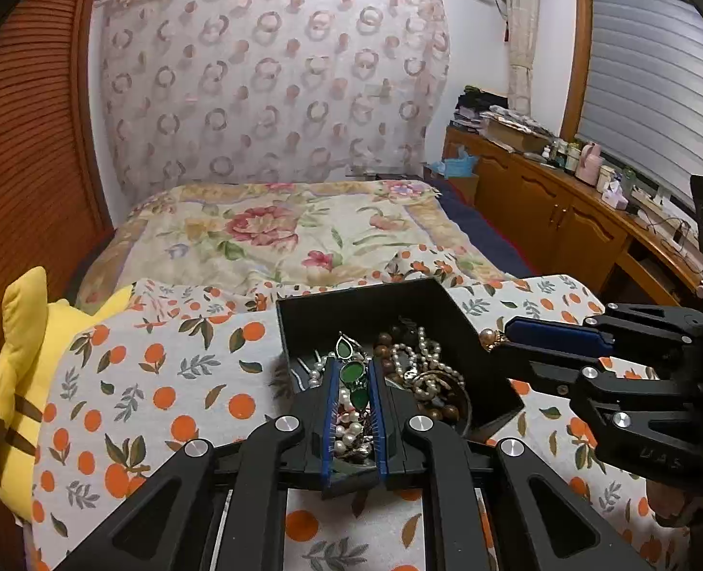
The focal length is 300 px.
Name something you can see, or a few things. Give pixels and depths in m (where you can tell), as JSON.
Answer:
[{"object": "orange-print cloth", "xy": [162, 389], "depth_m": 0.193}, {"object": "yellow plush toy", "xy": [22, 351]}, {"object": "floral quilt", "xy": [278, 235], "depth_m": 0.929}]

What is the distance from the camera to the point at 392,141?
6.215ft

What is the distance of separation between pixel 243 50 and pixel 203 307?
5.509ft

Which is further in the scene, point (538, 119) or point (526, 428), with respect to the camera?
point (538, 119)

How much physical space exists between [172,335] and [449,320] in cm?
24.2

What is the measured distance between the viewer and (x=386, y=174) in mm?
2011

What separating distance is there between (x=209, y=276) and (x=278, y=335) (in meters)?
0.574

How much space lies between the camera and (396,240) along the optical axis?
3.115ft

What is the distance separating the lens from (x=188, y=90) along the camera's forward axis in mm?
1319

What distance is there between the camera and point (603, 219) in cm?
94.2

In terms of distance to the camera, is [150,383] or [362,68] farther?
[362,68]

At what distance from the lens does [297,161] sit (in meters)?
1.846

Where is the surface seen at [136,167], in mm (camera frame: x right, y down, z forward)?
(-1434, -798, 1481)

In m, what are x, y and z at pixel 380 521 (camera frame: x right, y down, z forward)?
(0.018, 0.144, 0.139)

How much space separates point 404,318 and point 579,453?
0.671 feet

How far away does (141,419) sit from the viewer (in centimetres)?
16.8

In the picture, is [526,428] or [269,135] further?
[269,135]

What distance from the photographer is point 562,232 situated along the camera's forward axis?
1.182 meters
